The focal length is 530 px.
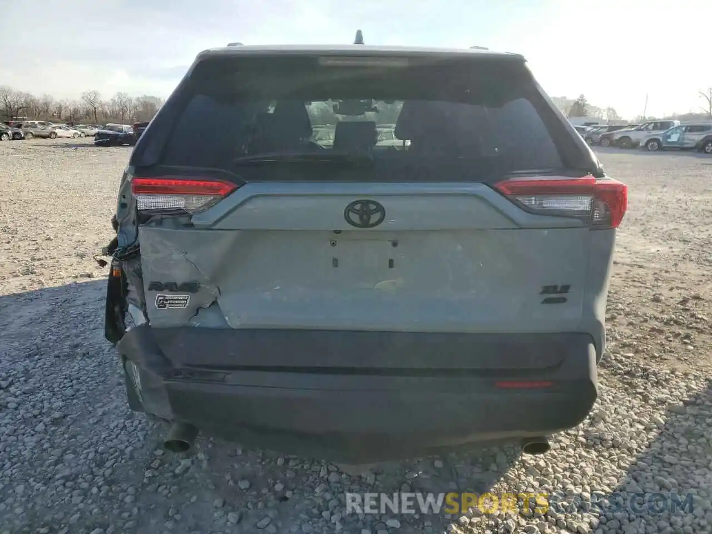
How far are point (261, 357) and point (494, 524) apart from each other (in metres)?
1.32

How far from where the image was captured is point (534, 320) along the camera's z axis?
1993mm

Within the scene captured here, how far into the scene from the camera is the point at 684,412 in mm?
3158

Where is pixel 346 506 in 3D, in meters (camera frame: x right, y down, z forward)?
(-0.05, 1.11, 2.43)

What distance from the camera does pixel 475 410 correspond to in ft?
6.20

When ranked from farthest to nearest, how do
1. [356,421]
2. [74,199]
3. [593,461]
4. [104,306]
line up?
1. [74,199]
2. [104,306]
3. [593,461]
4. [356,421]

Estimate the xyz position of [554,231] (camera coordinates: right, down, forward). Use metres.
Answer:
(0.73, -0.13, 1.93)

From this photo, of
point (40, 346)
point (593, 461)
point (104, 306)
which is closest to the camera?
point (593, 461)

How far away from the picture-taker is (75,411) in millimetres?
3164

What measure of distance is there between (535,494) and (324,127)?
79.7 inches

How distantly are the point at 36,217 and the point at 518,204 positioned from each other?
9520 mm

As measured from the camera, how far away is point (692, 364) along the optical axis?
12.3ft

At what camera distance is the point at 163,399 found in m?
1.98

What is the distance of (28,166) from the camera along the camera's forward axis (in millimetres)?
19625

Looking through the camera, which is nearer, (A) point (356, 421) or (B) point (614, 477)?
(A) point (356, 421)

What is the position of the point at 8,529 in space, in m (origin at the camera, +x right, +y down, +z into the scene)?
(-1.50, 1.13, 2.27)

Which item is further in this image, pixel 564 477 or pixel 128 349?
pixel 564 477

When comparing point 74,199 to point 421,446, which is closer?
point 421,446

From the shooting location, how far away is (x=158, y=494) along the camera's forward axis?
8.14ft

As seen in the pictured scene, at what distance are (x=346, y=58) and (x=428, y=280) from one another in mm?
976

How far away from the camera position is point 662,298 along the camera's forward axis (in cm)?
497

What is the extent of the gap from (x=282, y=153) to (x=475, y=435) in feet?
4.21

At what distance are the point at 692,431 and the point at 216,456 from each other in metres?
2.64
